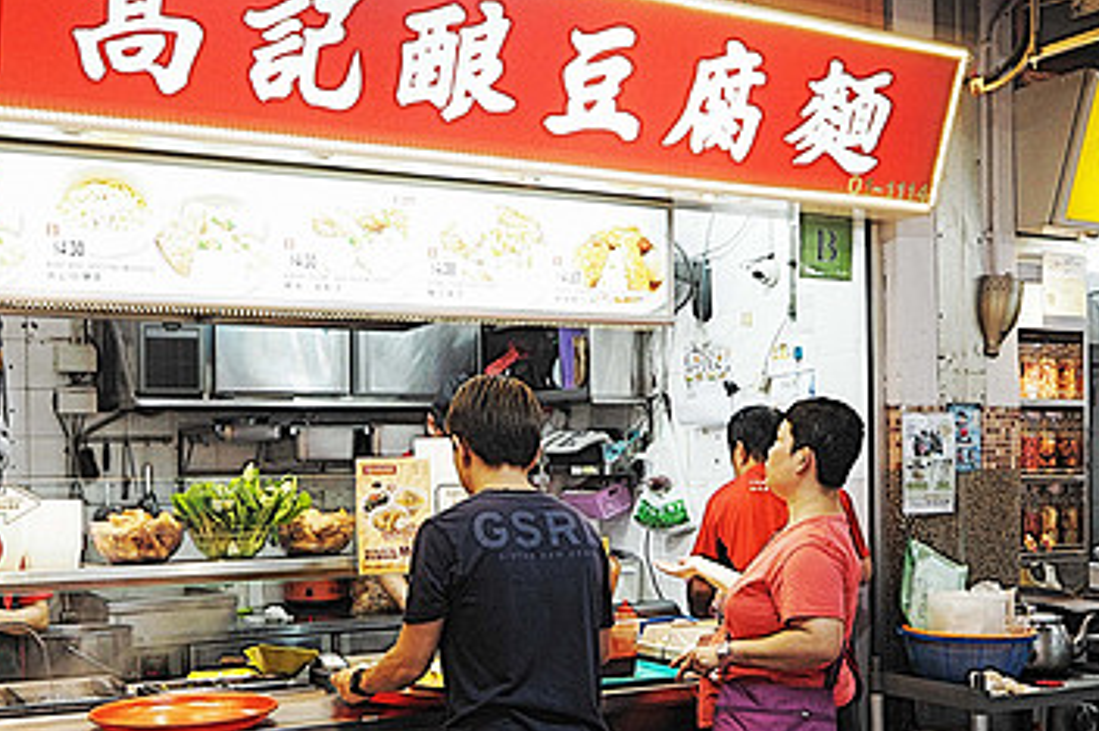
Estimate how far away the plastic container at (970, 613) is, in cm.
413.7
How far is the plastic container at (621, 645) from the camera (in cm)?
380.1
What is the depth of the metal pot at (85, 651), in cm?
404.3
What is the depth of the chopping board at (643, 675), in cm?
390.1
